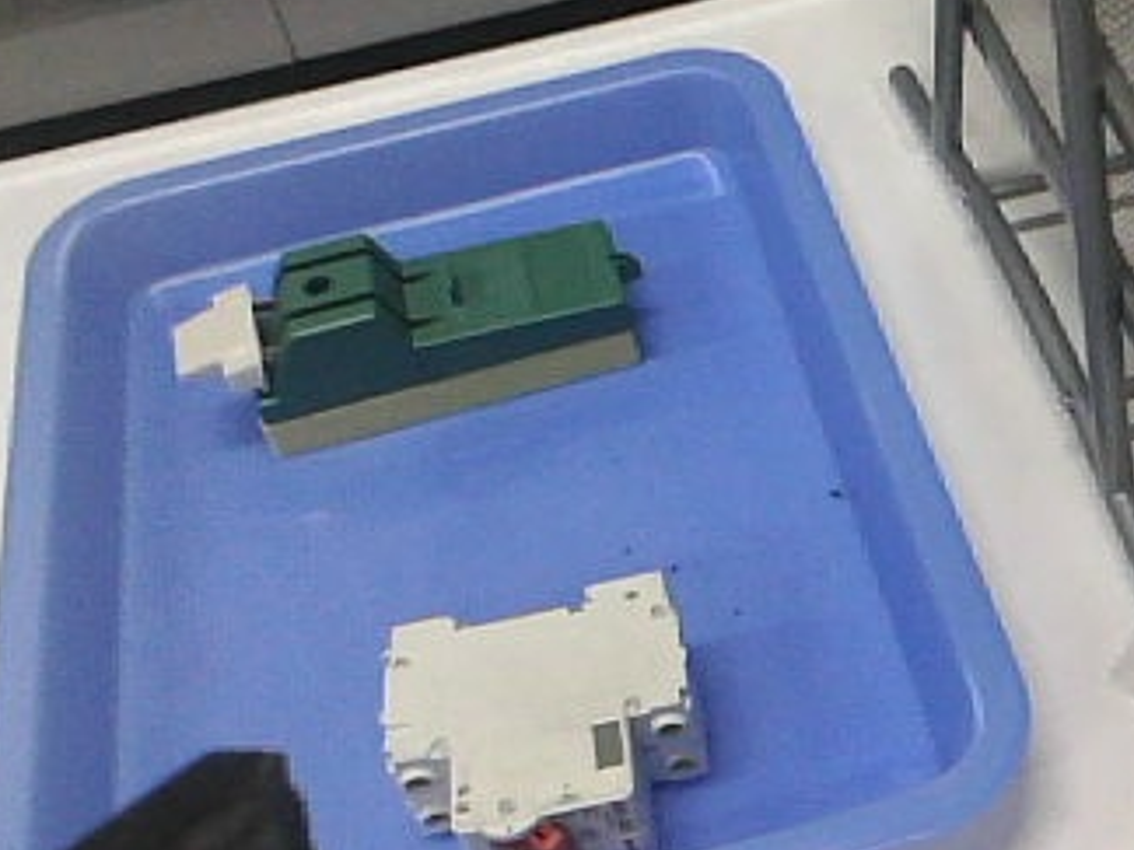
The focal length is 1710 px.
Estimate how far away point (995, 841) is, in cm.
42.7
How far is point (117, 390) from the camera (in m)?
0.563
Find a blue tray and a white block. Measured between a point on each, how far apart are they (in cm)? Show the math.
Blue tray: at (915, 480), depth ≈ 47.0 cm
White block: at (547, 743), depth ≈ 41.6 cm
Offset across the image ≈ 11.1 cm
Depth offset = 47.0 - 41.6 = 5.4 cm
Straight-line distance = sqrt(offset across the image^2 + depth offset^2) = sqrt(11.1^2 + 5.4^2) = 12.3 cm
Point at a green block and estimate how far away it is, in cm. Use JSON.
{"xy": [435, 334], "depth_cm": 52.5}
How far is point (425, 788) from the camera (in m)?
0.425
